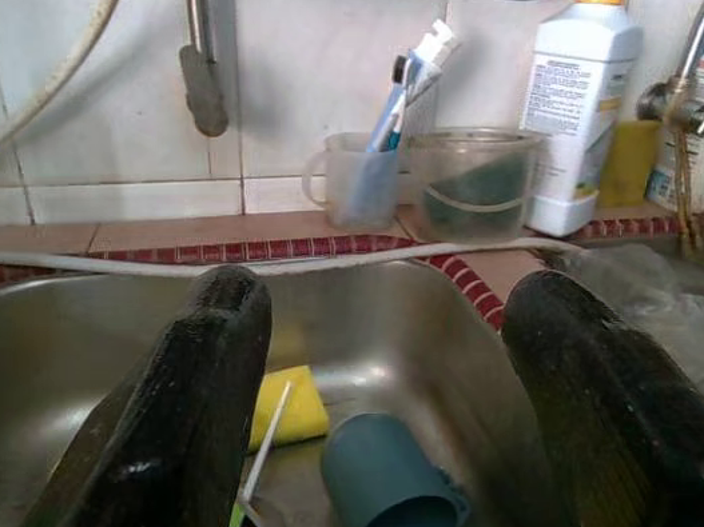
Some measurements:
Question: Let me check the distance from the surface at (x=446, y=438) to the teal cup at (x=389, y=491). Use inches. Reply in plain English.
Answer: The straight-line distance between the surface at (x=446, y=438) and the teal cup at (x=389, y=491) is 4.6 inches.

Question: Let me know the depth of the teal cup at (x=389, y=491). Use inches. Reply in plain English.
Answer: The camera is separated from the teal cup at (x=389, y=491) by 14.2 inches.

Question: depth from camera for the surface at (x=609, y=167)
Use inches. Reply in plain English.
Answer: The depth of the surface at (x=609, y=167) is 22.8 inches.

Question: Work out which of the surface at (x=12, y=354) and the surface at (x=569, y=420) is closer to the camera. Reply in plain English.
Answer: Looking at the surface at (x=12, y=354) and the surface at (x=569, y=420), the camera sits closer to the surface at (x=569, y=420).

